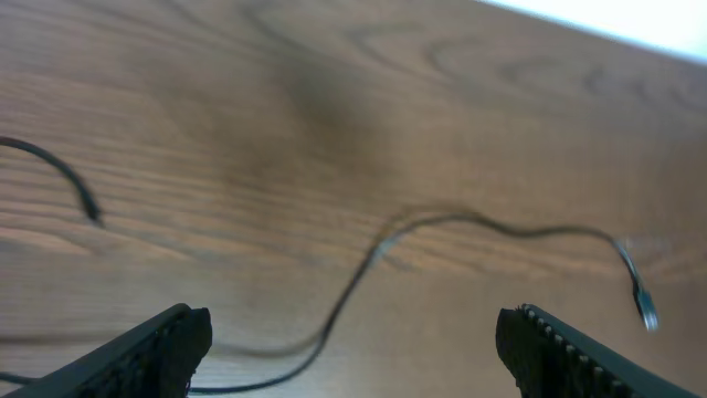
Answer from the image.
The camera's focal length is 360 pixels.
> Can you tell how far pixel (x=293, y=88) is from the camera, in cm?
Approximately 35.5 centimetres.
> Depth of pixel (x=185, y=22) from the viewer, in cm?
About 34.0 centimetres.
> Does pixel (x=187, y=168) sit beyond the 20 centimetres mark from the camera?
Yes.
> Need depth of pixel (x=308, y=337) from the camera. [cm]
It's about 30.4 centimetres away.
